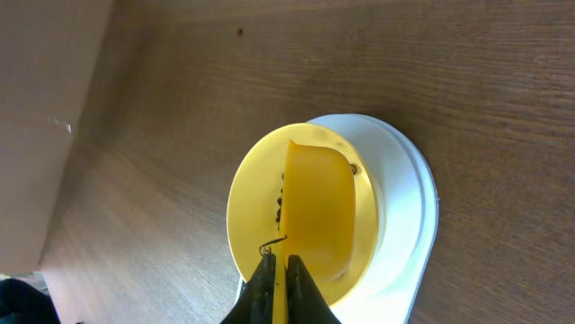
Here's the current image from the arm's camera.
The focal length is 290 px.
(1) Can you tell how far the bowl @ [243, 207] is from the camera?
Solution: That's 23.0cm.
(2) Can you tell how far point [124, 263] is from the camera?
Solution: That's 48.9cm.
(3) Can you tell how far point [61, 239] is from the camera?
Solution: That's 70.7cm.
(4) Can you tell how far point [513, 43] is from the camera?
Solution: That's 20.0cm.
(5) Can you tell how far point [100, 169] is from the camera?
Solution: That's 62.5cm.
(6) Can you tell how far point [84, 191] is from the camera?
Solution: That's 66.5cm.
